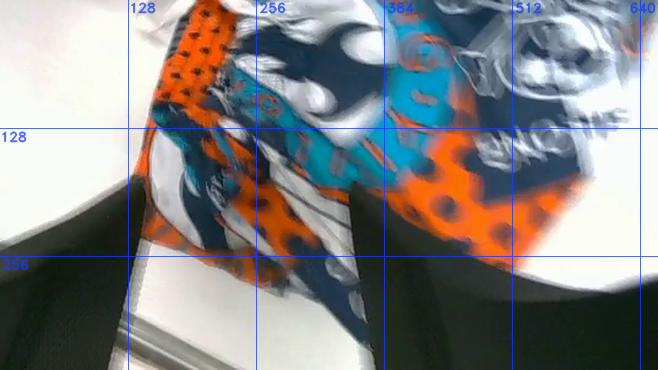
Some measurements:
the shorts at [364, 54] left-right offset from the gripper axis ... Right: 5.4 cm
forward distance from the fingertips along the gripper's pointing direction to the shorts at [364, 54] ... 10.2 cm
